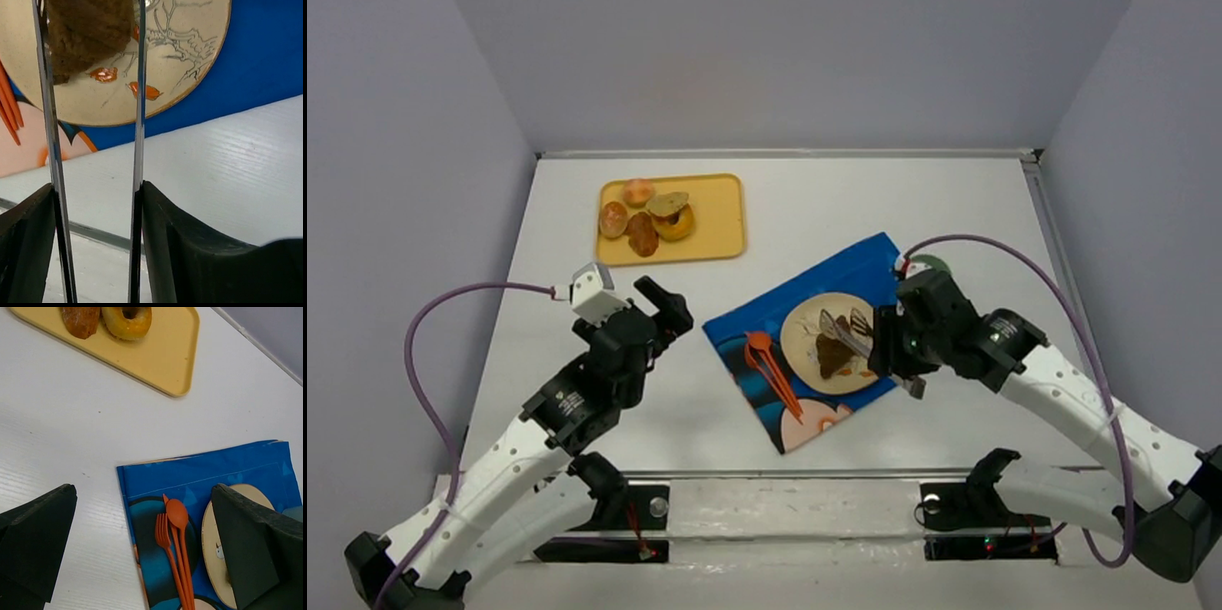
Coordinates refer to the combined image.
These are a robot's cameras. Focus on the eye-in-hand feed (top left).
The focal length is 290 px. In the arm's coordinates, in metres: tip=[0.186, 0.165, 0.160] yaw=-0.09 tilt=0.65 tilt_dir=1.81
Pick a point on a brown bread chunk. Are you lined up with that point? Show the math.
Brown bread chunk: at (90, 17)
Spot straight below the gripper: (136, 136)
Error right in the image ≈ -0.031 m
Error up in the image ≈ 0.098 m
Image right, in the arm's axes = (cos(yaw), sin(yaw)) = (cos(-0.09), sin(-0.09)) = (0.996, -0.090)
Image up, in the arm's axes = (-sin(yaw), cos(yaw)) = (0.090, 0.996)
Move = error right × image right + error up × image up = -0.031 × (0.996, -0.090) + 0.098 × (0.090, 0.996) = (-0.022, 0.100) m
Target = tip + move = (0.186, 0.165) + (-0.022, 0.100) = (0.164, 0.265) m
Length of the move = √((-0.022)² + 0.100²) = 0.102 m
Lined up (within 0.02 m)? 0.102 ≥ 0.02, so no
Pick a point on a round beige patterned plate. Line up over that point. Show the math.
Round beige patterned plate: at (192, 53)
Spot straight below the gripper: (136, 136)
Error right in the image ≈ 0.045 m
Error up in the image ≈ 0.071 m
Image right, in the arm's axes = (cos(yaw), sin(yaw)) = (cos(-0.09), sin(-0.09)) = (0.996, -0.090)
Image up, in the arm's axes = (-sin(yaw), cos(yaw)) = (0.090, 0.996)
Move = error right × image right + error up × image up = 0.045 × (0.996, -0.090) + 0.071 × (0.090, 0.996) = (0.051, 0.067) m
Target = tip + move = (0.186, 0.165) + (0.051, 0.067) = (0.237, 0.232) m
Length of the move = √(0.051² + 0.067²) = 0.084 m
Already lined up (within 0.02 m)? 0.084 ≥ 0.02, so no
